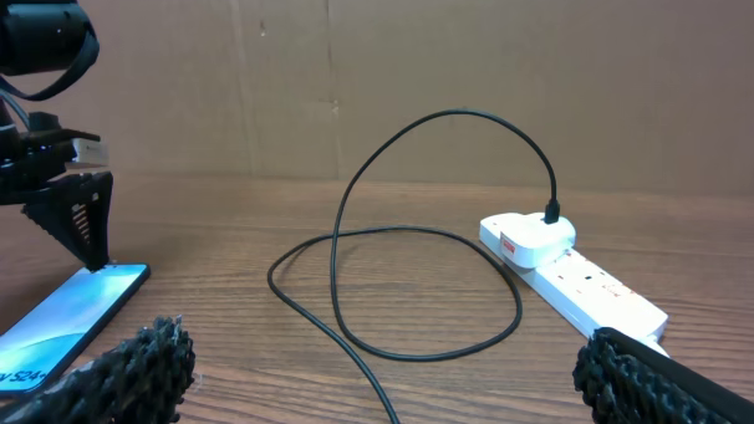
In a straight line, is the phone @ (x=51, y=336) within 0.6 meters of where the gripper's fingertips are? Yep.
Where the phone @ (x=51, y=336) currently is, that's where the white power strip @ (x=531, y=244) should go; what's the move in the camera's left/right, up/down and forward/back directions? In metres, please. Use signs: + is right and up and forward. -0.417, -0.073, -0.040
